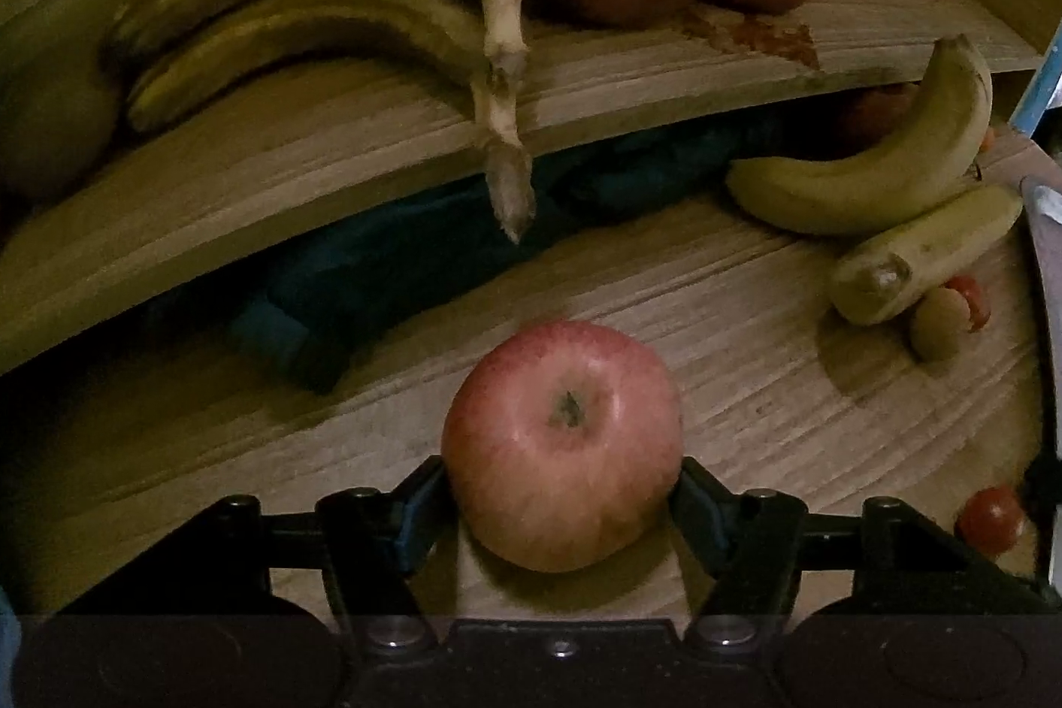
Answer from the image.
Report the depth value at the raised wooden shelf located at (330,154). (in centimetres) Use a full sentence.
The distance from the camera to the raised wooden shelf located at (330,154) is 14.9 cm.
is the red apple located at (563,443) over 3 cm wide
yes
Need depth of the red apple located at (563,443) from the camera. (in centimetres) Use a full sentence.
From the viewpoint of this photo, the red apple located at (563,443) is 12.1 cm away.
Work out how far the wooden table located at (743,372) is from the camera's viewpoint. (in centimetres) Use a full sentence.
From the viewpoint of this photo, the wooden table located at (743,372) is 19.2 cm away.
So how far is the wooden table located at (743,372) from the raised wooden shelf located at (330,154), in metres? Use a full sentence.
The 3D distance between the wooden table located at (743,372) and the raised wooden shelf located at (330,154) comes to 0.154 m.
